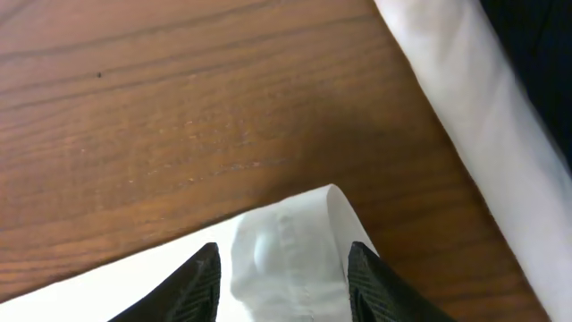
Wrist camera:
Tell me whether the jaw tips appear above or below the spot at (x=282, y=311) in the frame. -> above
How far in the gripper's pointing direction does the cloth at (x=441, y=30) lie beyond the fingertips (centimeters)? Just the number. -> 4
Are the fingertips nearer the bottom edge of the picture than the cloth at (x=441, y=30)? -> yes
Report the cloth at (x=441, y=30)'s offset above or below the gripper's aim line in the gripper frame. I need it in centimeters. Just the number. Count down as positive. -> -7
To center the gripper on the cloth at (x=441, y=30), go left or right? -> right
